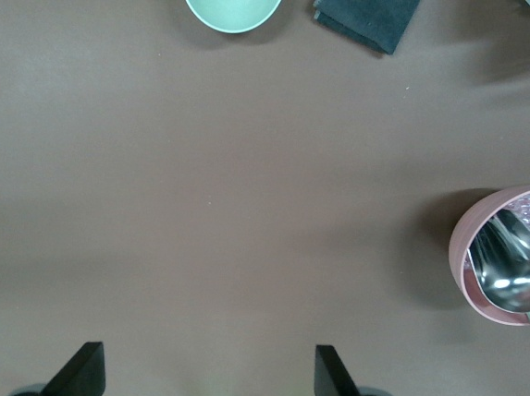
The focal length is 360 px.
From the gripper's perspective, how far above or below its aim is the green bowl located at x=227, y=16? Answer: Around 0.282 meters up, I think.
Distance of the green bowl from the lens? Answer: It's roughly 0.440 meters from the lens.
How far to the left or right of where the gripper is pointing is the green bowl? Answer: Something like 0.002 meters right.
